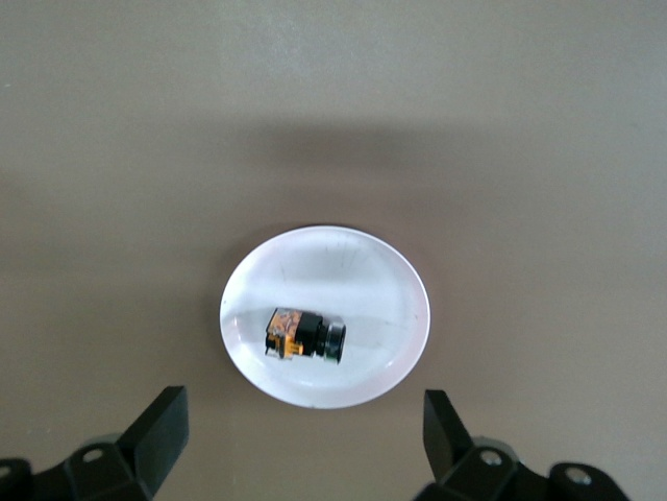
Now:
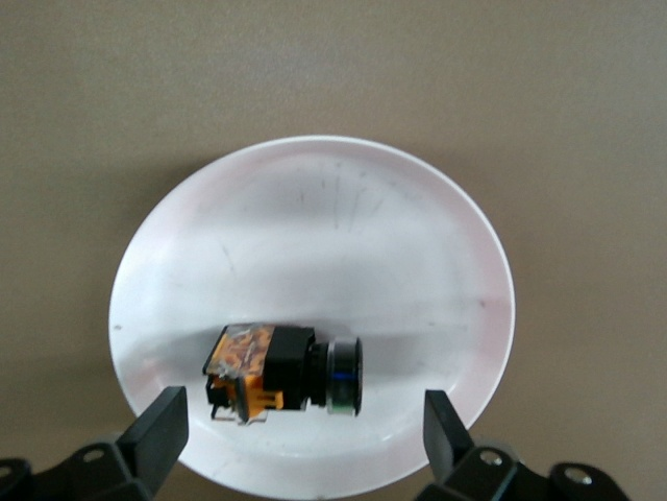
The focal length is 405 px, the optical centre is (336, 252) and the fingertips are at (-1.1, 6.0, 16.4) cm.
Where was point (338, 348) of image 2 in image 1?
[333, 329]
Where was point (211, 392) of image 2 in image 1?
[267, 341]
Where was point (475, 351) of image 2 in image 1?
[409, 341]
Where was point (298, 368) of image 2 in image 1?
[312, 335]
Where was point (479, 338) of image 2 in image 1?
[412, 334]
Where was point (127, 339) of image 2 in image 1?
[227, 307]
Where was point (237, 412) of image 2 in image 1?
[278, 352]
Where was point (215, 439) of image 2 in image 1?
[261, 367]
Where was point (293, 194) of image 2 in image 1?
[322, 247]
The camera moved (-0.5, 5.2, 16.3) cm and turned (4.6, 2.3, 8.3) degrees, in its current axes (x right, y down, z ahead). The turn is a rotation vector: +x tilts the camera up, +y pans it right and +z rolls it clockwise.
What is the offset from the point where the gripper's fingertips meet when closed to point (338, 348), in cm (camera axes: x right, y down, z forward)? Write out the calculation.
In image 1: (333, 329)
Lens distortion: small, but there's too little parallax to triangulate reliably
Depth by eye ≈ 17.9 cm
Right of the camera = (x - centre x) × depth / focal length = (338 - 336) × 17.9 / 405 = 0.1 cm
Down from the camera = (y - centre y) × depth / focal length = (348 - 252) × 17.9 / 405 = 4.2 cm
Offset = (right, down, depth) - fingertips = (0.1, 4.2, 17.9) - (-1.1, 6.0, 16.4) = (1.2, -1.8, 1.5) cm
Between the fingers? no
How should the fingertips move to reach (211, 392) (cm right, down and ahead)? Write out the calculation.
In image 1: (267, 341)
Lens distortion: small
Without the rotation = (267, 341) rotated by (-4.6, -2.3, -8.3) degrees = (265, 387)
Disparity in x = 265 - 211 = 54 px
Pixels from centre = 265 - 336 = -71 px
Depth = (focal length × move right - pixels from centre × move ahead) / disparity = (405 × (-0.5) - (-71) × 16.3) / 54 = (-202.5 - (-1157.3)) / 54 = 954.8 / 54 = 17.7 cm
Right of the camera = (x - centre x) × depth / focal length = (211 - 336) × 17.7 / 405 = -5.5 cm
Down from the camera = (y - centre y) × depth / focal length = (392 - 252) × 17.7 / 405 = 6.1 cm
Offset = (right, down, depth) - fingertips = (-5.5, 6.1, 17.7) - (-1.1, 6.0, 16.4) = (-4.4, 0.1, 1.3) cm
Between the fingers? maybe
